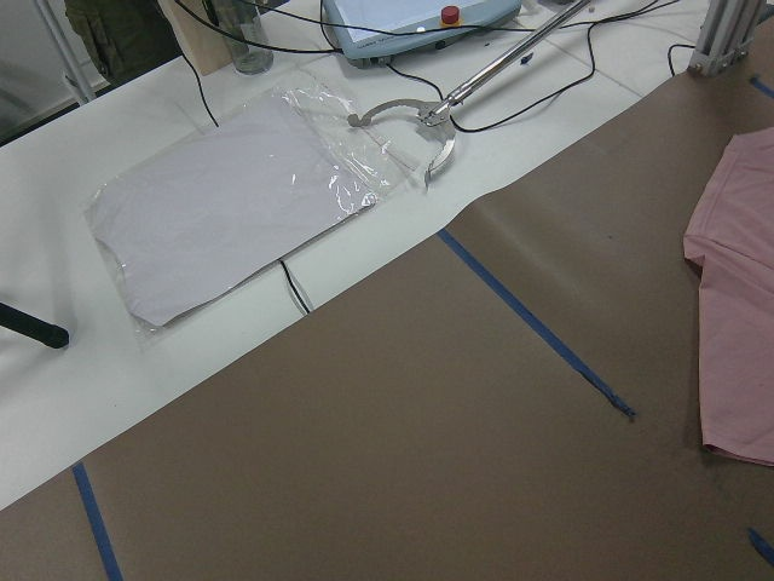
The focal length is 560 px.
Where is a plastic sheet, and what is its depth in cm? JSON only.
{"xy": [219, 206], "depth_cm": 77.9}
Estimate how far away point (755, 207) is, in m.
0.542
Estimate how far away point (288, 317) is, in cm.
67.0
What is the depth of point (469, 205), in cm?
58.9
